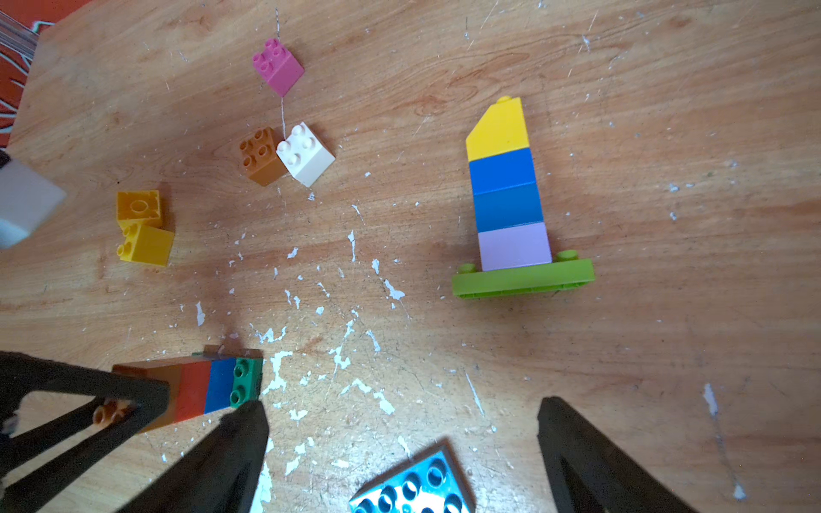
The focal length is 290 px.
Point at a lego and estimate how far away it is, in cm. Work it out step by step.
Position in the image: (303, 154)
Edge pixels: (287, 169), (319, 141)
Apparent span = sqrt((319 - 287)^2 + (169 - 141)^2) = 43 px
True span: about 3.1 cm
Distance = focal length * true span / apparent span = 290 * 3.1 / 43 = 20.9 cm
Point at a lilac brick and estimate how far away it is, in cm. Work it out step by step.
Position in the image: (517, 246)
Edge pixels: (511, 227), (517, 267)
Apparent span = sqrt((517 - 511)^2 + (267 - 227)^2) = 40 px
True span: about 1.9 cm
Distance = focal length * true span / apparent span = 290 * 1.9 / 40 = 13.8 cm
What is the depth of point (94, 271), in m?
0.311
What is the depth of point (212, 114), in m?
0.300
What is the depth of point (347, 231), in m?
0.215
